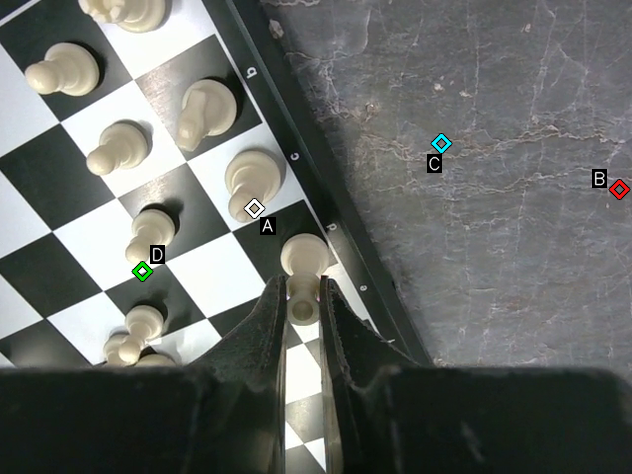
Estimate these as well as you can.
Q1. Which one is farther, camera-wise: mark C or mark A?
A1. Mark C.

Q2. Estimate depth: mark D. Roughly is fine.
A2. 174 millimetres.

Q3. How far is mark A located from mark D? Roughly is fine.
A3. 74 millimetres.

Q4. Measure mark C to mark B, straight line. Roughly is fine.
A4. 81 millimetres.

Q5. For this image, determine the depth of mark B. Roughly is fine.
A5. 179 millimetres.

